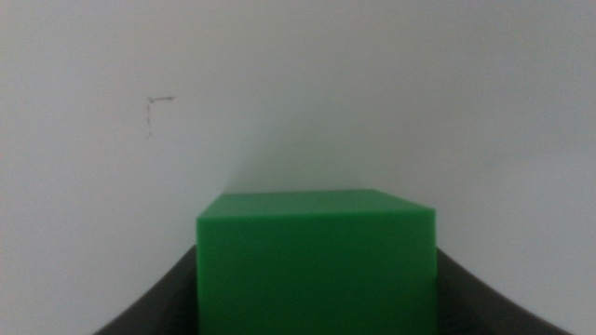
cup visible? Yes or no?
no
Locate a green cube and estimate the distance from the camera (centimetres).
315,265, 9.0 centimetres
